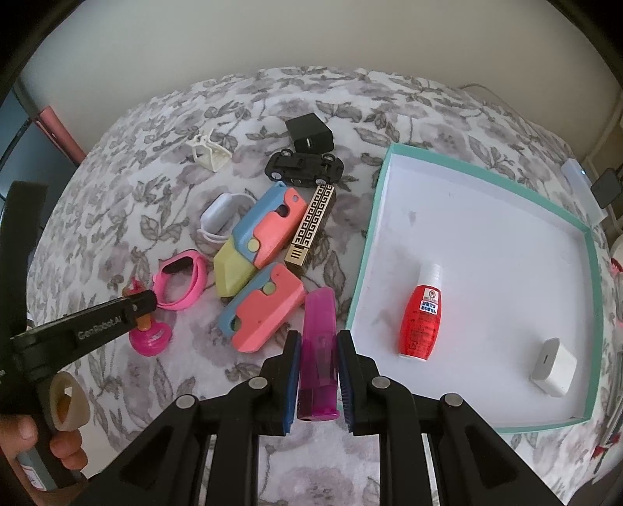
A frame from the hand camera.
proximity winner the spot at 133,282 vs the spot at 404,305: spot at 404,305
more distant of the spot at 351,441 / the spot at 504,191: spot at 504,191
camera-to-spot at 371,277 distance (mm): 189
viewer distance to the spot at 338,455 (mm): 144
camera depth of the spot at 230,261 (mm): 182
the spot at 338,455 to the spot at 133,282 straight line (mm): 261
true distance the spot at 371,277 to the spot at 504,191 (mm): 185
